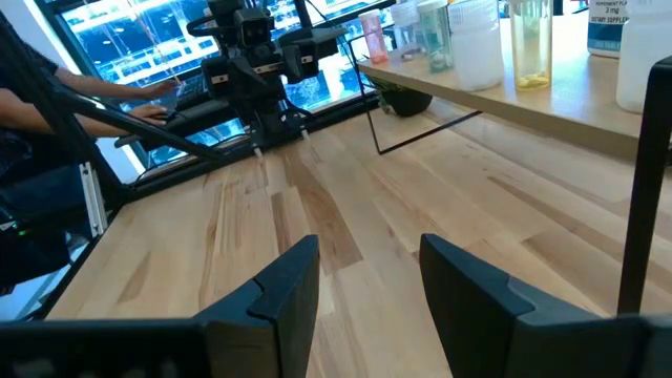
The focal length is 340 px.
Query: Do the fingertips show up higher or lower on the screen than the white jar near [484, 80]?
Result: Lower.
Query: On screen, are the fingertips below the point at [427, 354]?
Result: No.
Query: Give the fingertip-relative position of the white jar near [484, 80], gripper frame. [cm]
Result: Right by 9.4 cm, up by 4.3 cm, forward by 16.7 cm.
